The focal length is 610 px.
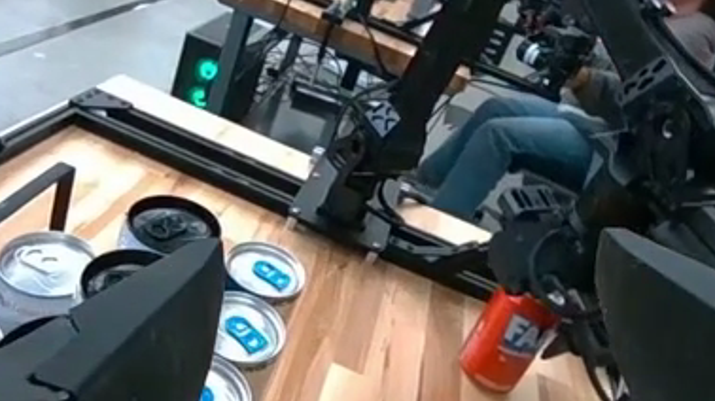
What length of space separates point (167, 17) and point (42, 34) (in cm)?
96.1

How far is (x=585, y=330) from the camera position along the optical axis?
1.658ft

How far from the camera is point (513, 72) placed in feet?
6.489

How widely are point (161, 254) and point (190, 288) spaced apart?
0.826 ft

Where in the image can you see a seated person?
(698, 4)

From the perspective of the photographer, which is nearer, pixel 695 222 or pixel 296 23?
pixel 695 222

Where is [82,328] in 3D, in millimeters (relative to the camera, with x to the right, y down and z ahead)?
(-33, 15, 73)

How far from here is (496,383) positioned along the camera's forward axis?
0.641m

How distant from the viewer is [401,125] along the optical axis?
0.694 meters

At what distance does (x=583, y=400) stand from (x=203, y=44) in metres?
1.983

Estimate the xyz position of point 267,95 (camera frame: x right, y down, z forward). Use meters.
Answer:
(-0.431, -0.506, 2.906)

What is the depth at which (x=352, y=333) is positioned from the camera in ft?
2.122

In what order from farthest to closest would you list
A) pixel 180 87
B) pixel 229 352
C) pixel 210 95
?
pixel 180 87, pixel 210 95, pixel 229 352

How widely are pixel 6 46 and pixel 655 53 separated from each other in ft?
10.288

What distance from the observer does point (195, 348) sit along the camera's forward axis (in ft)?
0.304

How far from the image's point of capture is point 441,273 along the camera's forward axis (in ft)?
2.570

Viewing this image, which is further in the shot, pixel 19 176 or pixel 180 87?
pixel 180 87

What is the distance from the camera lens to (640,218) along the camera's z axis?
1.533 feet
